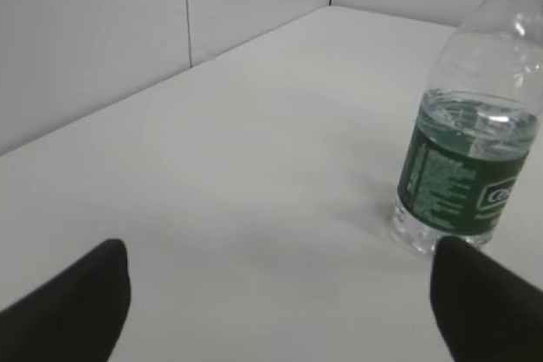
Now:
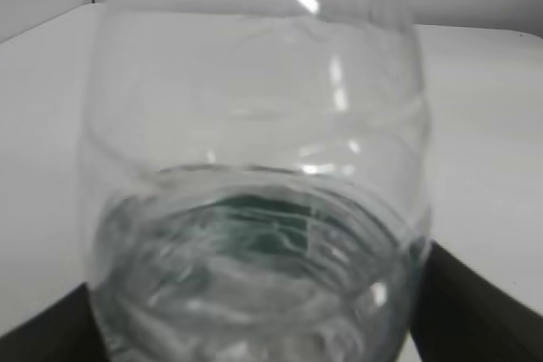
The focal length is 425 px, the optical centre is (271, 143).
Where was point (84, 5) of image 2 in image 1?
[322, 6]
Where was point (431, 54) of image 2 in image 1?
out of view
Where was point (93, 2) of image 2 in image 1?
[330, 4]
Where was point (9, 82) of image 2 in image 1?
[288, 55]
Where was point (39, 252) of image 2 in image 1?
[332, 144]
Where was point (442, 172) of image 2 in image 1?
out of view
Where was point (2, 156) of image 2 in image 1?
[298, 96]
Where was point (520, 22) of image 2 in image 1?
out of view
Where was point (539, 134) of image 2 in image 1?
out of view
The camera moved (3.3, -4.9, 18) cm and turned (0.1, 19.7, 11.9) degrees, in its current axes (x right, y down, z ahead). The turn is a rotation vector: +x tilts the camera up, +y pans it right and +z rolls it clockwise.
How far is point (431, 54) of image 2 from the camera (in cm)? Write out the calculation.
In image 1: out of view, so can't triangulate
Depth by eye ≈ 48.7 cm
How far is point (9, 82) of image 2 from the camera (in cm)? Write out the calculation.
In image 1: (288, 55)
Lens distortion: small
With the camera's turn undone = (288, 55) rotated by (-0.1, -19.7, -11.9) degrees = (119, 65)
Shift in x = 119 - 9 = 110 px
Pixels from centre = 119 - 271 = -152 px
Depth = (focal length · move right - pixels from centre · move ahead) / shift = (425 · 3.3 - (-152) · 18) / 110 = (1402.5 - (-2736)) / 110 = 4138.5 / 110 = 37.6 cm
